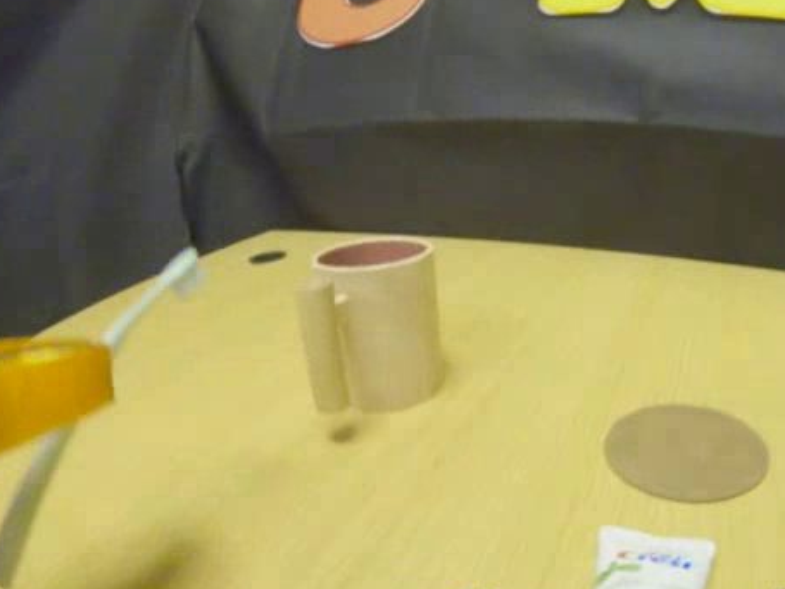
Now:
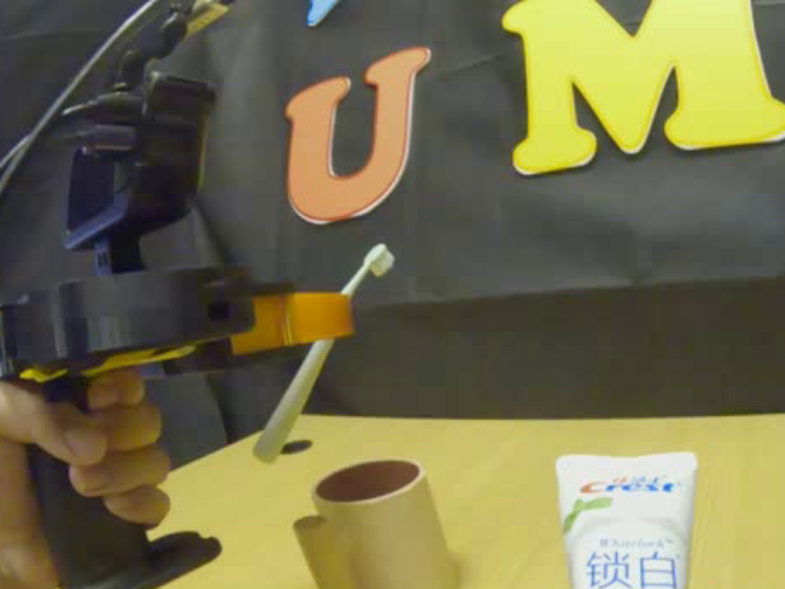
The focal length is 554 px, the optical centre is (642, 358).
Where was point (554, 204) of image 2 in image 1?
[573, 43]
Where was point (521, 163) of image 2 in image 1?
[547, 3]
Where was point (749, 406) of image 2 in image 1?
[729, 261]
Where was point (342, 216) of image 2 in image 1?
[350, 41]
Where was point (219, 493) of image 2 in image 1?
[188, 304]
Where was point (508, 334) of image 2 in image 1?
[502, 163]
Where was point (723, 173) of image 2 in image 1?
[748, 40]
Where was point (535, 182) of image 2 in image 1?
[557, 22]
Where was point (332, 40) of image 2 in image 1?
out of view
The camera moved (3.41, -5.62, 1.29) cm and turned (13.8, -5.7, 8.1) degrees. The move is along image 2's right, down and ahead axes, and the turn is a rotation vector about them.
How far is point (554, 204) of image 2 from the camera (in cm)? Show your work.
Same point in image 1: (573, 43)
Lens distortion: too large to triangulate
Estimated depth ≈ 64.1 cm
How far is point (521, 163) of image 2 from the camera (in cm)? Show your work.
Same point in image 1: (547, 3)
Lens distortion: too large to triangulate
Estimated depth ≈ 65.0 cm
